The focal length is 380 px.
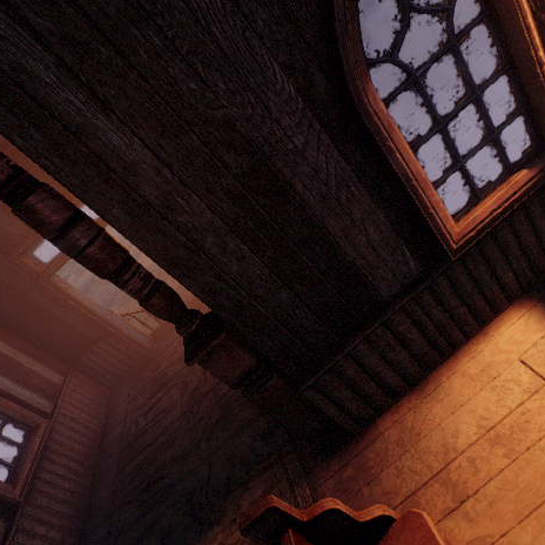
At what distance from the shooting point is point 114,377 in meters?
7.22

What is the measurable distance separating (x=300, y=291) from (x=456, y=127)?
582cm

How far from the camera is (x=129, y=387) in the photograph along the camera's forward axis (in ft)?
22.5

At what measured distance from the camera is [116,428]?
6233 mm

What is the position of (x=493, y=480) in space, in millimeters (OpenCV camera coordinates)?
(1454, 1355, 2511)

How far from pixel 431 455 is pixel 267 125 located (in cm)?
263

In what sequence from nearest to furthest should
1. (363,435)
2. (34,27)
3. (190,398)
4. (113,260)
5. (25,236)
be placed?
1. (34,27)
2. (113,260)
3. (363,435)
4. (190,398)
5. (25,236)

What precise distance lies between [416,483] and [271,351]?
142 cm

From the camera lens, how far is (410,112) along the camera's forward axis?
29.2ft

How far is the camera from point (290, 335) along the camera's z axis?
2.78 meters

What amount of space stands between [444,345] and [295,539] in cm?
192

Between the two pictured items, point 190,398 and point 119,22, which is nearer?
point 119,22

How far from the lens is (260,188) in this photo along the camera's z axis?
88.6 inches

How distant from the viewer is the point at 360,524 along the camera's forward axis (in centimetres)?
219

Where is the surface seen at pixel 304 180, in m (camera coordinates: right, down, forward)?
(0.20, -0.58, 2.29)

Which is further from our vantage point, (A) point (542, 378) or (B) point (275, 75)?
(A) point (542, 378)

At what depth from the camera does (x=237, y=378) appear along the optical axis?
112 inches

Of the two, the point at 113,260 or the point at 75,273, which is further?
the point at 75,273

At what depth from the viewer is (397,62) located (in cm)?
211

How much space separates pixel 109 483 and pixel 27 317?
295 cm

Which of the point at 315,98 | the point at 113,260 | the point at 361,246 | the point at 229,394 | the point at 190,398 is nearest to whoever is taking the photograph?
the point at 315,98

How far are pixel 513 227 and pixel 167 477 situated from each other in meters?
4.48

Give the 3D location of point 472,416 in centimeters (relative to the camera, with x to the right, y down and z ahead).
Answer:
(150, 106, 283)
